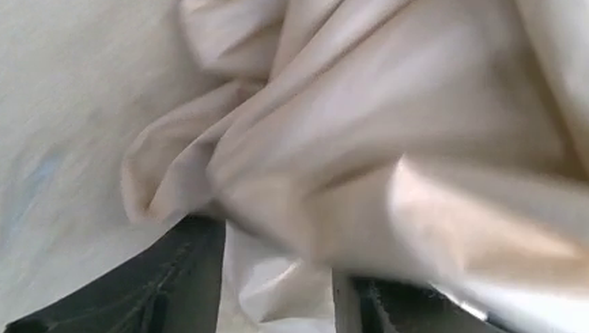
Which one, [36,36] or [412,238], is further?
[36,36]

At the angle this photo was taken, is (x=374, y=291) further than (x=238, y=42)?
No

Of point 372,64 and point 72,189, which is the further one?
point 72,189

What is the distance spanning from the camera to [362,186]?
10.0cm

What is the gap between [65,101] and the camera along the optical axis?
5.24 inches

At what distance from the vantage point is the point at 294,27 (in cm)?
11.0

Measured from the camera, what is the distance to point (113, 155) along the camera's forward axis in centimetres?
14.4

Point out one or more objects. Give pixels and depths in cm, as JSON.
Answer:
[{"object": "cloth", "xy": [486, 60], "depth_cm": 9.4}]

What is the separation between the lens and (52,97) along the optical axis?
131 mm

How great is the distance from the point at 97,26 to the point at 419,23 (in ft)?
0.238

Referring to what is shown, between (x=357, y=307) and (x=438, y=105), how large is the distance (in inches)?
1.39

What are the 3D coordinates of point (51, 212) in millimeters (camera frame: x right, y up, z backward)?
(-59, -11, -144)

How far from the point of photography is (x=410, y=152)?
3.83 inches

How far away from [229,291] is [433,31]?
11.0 cm

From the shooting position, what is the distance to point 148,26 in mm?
133

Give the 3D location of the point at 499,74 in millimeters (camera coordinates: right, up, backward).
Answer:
(33, 15, -93)

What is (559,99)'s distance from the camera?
0.084 m

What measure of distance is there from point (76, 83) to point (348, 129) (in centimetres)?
6.7
